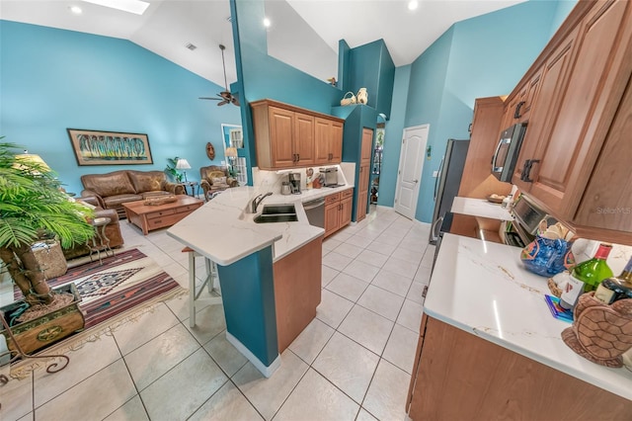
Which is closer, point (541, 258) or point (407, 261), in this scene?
point (541, 258)

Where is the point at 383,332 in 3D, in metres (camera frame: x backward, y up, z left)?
(-1.76, -1.07, -0.60)

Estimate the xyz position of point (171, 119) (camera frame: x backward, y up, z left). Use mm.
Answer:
(-5590, 2549, 4037)

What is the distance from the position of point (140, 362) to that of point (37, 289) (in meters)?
0.99

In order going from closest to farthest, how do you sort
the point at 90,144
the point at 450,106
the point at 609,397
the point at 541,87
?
the point at 609,397, the point at 541,87, the point at 450,106, the point at 90,144

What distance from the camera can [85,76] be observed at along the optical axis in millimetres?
4293

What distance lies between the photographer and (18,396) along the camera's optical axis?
1.28 metres

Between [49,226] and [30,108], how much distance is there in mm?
5064

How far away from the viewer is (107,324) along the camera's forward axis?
1.80m

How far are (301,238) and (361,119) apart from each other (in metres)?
2.92

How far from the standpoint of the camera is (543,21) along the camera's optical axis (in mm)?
2682

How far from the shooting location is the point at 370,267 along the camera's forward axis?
271cm

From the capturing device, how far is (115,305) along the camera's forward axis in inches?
79.2

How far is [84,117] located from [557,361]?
7.38 m

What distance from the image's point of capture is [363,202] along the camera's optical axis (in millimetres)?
4402

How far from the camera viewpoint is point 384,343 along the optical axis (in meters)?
1.67

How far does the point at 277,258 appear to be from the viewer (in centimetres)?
123

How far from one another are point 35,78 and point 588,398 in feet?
25.3

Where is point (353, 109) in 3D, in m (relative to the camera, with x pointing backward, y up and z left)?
(-3.58, 1.81, -0.66)

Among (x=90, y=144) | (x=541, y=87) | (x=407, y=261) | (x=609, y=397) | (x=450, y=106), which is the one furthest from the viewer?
(x=90, y=144)

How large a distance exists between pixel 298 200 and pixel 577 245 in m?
2.33

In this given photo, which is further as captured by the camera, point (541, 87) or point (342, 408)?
point (342, 408)

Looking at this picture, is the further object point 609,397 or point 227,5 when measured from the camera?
point 227,5
